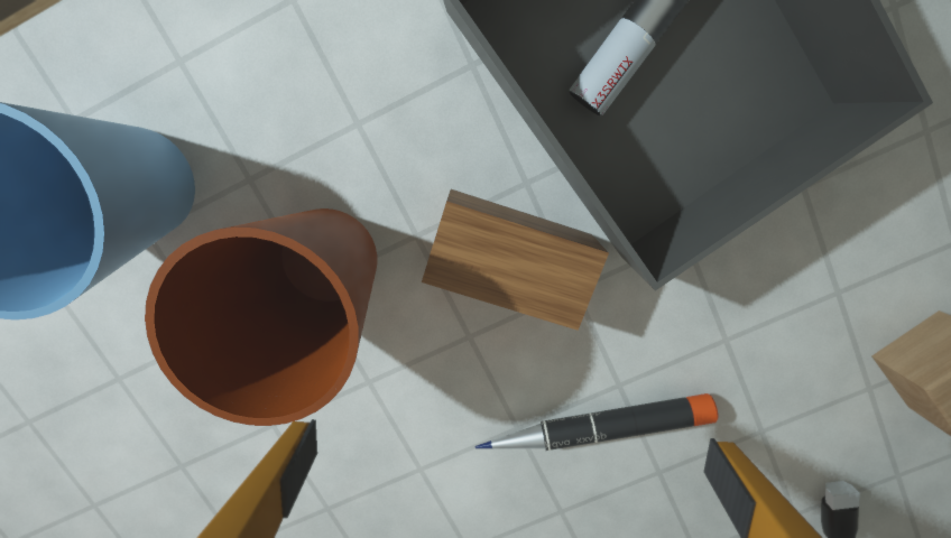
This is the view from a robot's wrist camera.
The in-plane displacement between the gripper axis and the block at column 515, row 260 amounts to 0.6 centimetres right and 1.3 centimetres up.
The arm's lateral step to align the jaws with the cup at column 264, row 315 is 10.2 centimetres left.
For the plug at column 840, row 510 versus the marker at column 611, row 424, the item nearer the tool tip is the marker.
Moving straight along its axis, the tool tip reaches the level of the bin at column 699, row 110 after 14.9 centimetres.
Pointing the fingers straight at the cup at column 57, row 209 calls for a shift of 19.3 centimetres left and 3.2 centimetres up.
